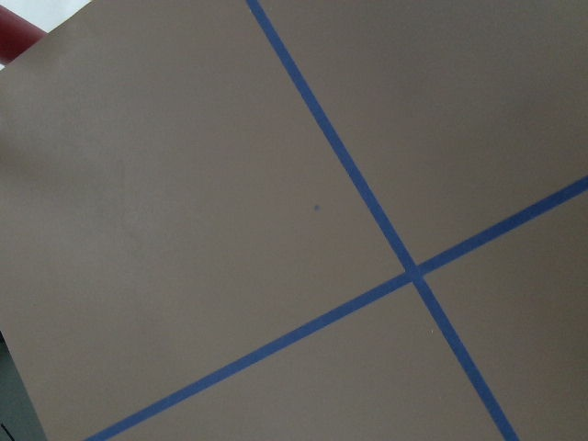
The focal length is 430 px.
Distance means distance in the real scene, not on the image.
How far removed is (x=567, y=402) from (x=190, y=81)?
1.404 feet

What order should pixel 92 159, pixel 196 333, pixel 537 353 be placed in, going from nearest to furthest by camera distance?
pixel 537 353, pixel 196 333, pixel 92 159

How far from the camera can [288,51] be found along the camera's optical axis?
0.393 m

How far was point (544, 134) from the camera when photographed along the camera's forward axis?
34.4 cm

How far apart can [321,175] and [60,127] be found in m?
0.278

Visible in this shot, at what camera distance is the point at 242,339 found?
39.1cm

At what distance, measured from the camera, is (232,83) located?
403 millimetres

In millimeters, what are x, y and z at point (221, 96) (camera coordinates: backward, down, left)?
(-405, -119, 68)

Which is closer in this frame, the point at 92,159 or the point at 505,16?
the point at 505,16

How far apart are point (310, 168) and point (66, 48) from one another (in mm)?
292

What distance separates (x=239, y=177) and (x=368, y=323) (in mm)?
176

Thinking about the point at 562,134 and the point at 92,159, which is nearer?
the point at 562,134

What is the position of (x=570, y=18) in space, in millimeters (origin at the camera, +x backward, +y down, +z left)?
(-342, -165, -223)

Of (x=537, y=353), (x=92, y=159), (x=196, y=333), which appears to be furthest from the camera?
(x=92, y=159)

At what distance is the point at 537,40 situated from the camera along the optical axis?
1.139ft

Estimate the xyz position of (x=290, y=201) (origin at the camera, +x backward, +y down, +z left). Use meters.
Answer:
(-0.387, -0.019, 0.003)

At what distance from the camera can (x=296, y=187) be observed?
386 millimetres

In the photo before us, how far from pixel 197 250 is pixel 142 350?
0.111 m

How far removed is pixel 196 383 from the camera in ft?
1.306

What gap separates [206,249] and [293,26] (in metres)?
0.222

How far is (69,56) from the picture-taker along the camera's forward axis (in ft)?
1.452

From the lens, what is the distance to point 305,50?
1.278 feet

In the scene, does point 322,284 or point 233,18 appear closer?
point 322,284
